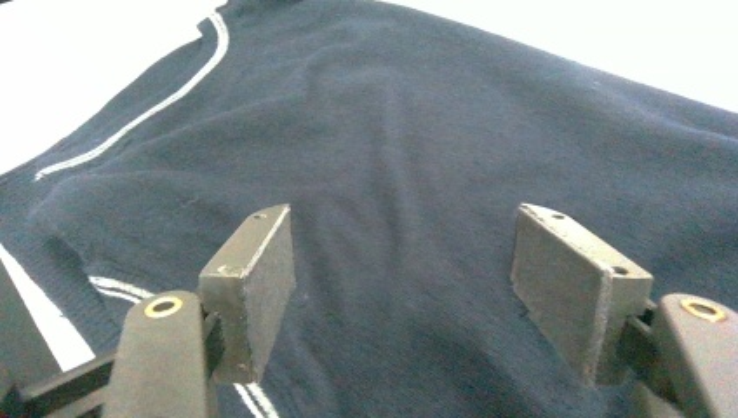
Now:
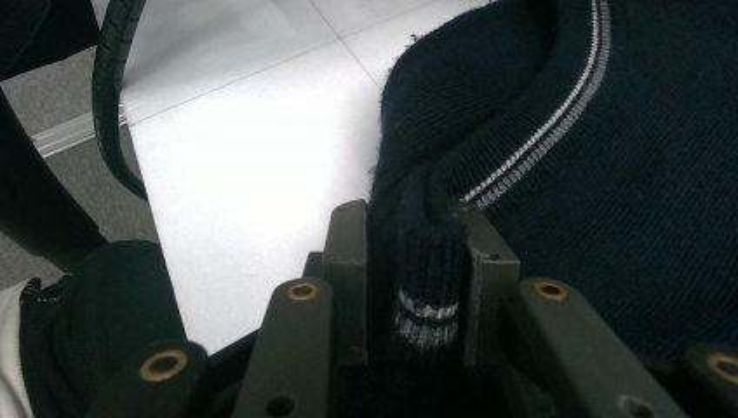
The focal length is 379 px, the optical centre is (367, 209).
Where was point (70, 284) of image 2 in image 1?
out of view
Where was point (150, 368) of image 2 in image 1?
on the gripper
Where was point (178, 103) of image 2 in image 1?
out of view
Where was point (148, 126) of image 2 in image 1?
out of view
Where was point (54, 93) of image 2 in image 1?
out of view
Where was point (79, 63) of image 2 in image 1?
out of view
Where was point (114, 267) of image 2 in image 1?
out of view
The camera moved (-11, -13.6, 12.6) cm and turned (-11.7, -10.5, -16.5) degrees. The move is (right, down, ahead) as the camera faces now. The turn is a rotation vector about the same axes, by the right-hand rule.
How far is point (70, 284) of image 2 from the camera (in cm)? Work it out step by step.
In image 1: out of view, so can't triangulate
Depth by eye ≈ 24.6 cm
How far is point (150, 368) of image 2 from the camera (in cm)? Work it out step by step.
In image 1: it moves with the camera, so can't triangulate
Depth by eye ≈ 5.8 cm
